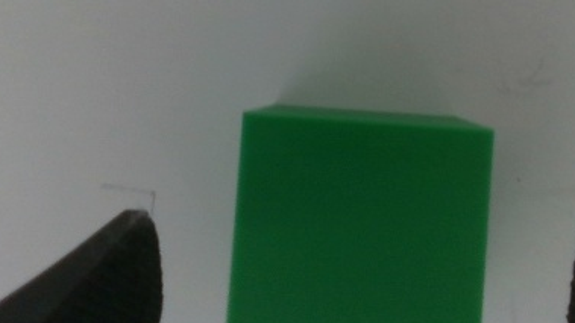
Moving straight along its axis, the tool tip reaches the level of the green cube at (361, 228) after 1.4 cm.
